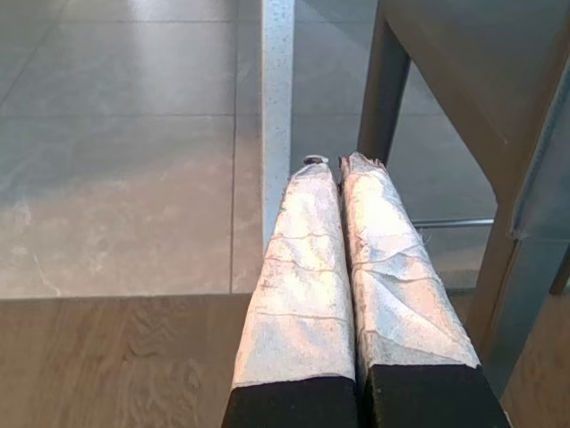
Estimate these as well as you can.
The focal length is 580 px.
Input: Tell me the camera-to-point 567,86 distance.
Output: Approx. 30.8cm.
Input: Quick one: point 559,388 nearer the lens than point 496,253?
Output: No.
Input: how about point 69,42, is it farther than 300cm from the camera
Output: No.
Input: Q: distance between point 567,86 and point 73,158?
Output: Approx. 118.9cm.
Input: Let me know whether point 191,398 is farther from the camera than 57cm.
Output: Yes.
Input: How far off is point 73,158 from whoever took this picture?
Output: Approx. 131.8cm.
